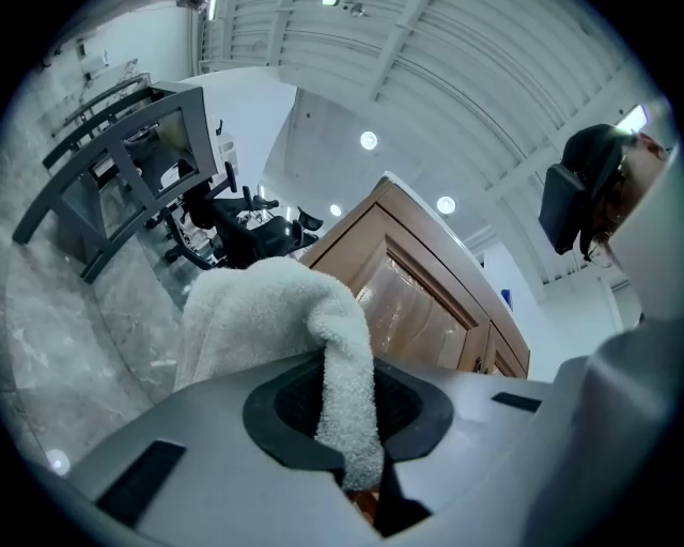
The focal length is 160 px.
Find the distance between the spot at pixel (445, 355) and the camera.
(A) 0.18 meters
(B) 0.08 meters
A

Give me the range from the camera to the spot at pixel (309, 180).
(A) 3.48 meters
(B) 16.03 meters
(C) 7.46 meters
C

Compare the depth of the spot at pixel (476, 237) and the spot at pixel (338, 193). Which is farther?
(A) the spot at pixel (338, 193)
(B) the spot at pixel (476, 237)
A

